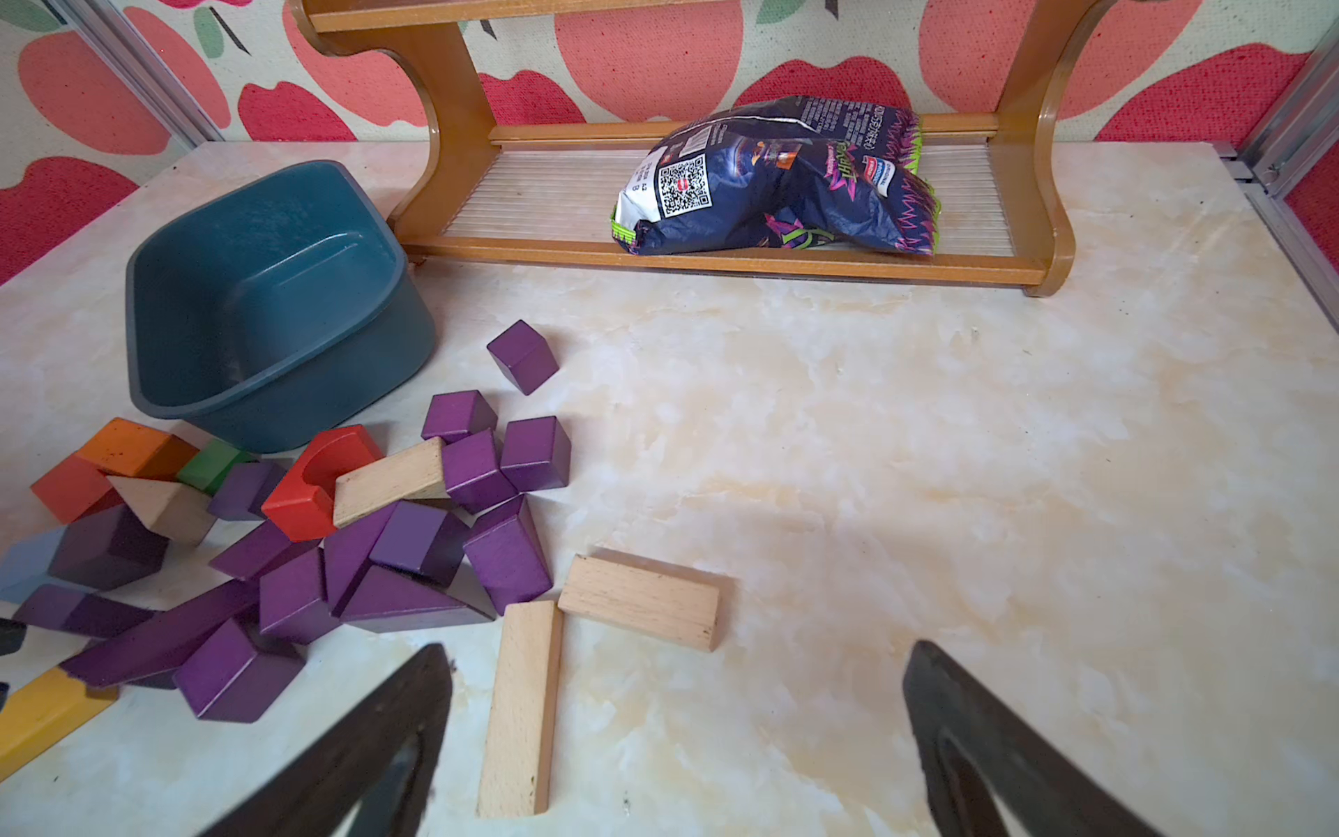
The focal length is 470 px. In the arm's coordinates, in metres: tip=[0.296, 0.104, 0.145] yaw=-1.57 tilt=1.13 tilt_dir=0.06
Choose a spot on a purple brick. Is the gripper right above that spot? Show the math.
Purple brick: pixel (244, 667)
Where the gripper would land: (712, 736)
Error right in the picture ≈ -0.214 m
Error up in the picture ≈ 0.022 m
Picture right, in the arm's axes = (cos(yaw), sin(yaw)) = (cos(-1.57), sin(-1.57)) = (0.001, -1.000)
Picture up, in the arm's axes = (-sin(yaw), cos(yaw)) = (1.000, 0.001)
Move = error right × picture right + error up × picture up = -0.214 × (0.001, -1.000) + 0.022 × (1.000, 0.001) = (0.022, 0.214) m
Goal = tip + move = (0.296, 0.104) + (0.022, 0.214) = (0.318, 0.318) m
Length of the move = √(0.022² + 0.214²) = 0.215 m
Lined up (within 0.02 m)? 0.215 ≥ 0.02, so no
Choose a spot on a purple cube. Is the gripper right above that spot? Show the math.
Purple cube: pixel (523, 353)
Where the gripper would land: (712, 736)
Error right in the picture ≈ -0.112 m
Error up in the picture ≈ 0.189 m
Picture right, in the arm's axes = (cos(yaw), sin(yaw)) = (cos(-1.57), sin(-1.57)) = (0.001, -1.000)
Picture up, in the arm's axes = (-sin(yaw), cos(yaw)) = (1.000, 0.001)
Move = error right × picture right + error up × picture up = -0.112 × (0.001, -1.000) + 0.189 × (1.000, 0.001) = (0.189, 0.112) m
Goal = tip + move = (0.296, 0.104) + (0.189, 0.112) = (0.485, 0.216) m
Length of the move = √(0.189² + 0.112²) = 0.220 m
Lined up (within 0.02 m)? 0.220 ≥ 0.02, so no
